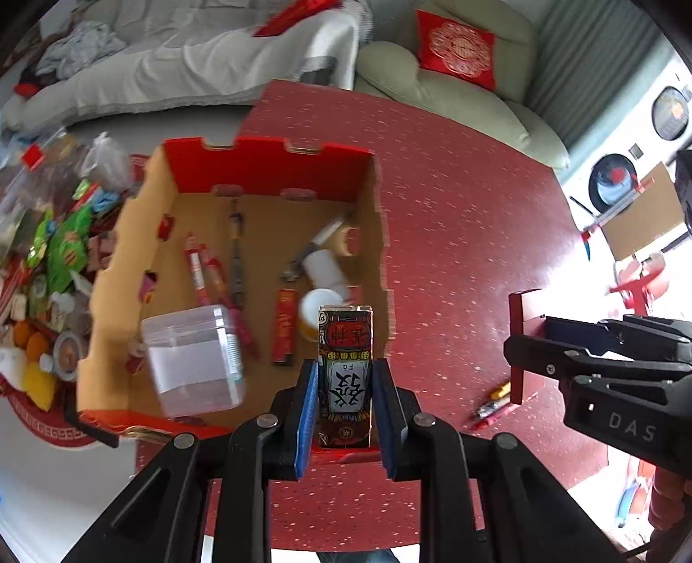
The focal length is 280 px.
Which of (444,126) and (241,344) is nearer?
(241,344)

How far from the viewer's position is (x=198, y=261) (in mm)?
262

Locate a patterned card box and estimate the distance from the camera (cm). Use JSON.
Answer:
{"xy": [346, 373], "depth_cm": 10.9}

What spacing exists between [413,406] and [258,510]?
0.059 metres

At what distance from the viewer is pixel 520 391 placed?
0.130 meters

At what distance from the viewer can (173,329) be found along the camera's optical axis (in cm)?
16.5

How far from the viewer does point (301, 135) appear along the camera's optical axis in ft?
1.264

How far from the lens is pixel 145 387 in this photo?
0.202 m

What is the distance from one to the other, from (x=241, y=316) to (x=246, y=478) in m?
0.216

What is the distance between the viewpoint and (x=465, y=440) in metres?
0.067

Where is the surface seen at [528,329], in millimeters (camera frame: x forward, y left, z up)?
(137, -109, -27)

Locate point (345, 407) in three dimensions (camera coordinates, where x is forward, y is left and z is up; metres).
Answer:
(0.107, 0.000, -0.052)

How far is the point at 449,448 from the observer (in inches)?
2.34

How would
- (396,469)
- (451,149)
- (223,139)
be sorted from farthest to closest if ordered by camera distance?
1. (223,139)
2. (451,149)
3. (396,469)

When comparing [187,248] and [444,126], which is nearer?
[187,248]

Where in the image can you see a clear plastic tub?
(193, 356)

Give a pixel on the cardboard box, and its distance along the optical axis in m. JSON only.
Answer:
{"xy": [377, 260], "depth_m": 0.249}

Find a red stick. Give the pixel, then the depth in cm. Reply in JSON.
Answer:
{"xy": [283, 326], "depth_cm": 25.2}

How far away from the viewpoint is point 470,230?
0.376 m

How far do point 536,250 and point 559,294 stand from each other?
8.8cm

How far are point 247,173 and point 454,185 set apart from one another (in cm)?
31.4
